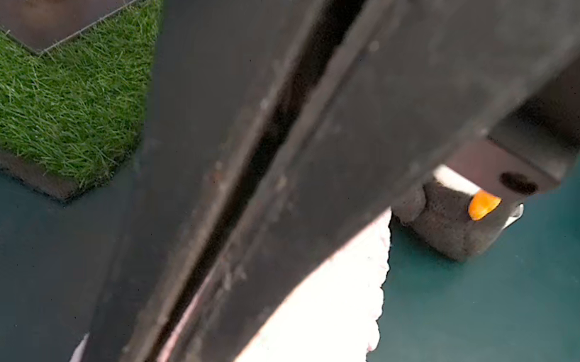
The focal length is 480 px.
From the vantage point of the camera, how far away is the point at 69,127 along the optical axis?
1.119 feet

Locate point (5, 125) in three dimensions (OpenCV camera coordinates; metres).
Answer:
(-0.203, -0.036, 0.330)

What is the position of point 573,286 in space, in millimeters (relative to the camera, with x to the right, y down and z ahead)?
(204, 75, 365)

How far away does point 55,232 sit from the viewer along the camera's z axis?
294 mm

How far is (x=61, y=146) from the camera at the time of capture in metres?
0.330

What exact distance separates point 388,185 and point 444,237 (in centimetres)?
29.9

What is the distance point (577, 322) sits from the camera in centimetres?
34.7

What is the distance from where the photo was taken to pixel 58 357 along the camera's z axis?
246mm

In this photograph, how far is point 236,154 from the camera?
6.4 cm

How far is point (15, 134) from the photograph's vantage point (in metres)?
0.326

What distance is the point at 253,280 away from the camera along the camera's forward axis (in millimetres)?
71

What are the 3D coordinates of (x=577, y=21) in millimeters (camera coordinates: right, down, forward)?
(25, -12, 49)

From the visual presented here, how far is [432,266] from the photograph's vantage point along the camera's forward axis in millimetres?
347
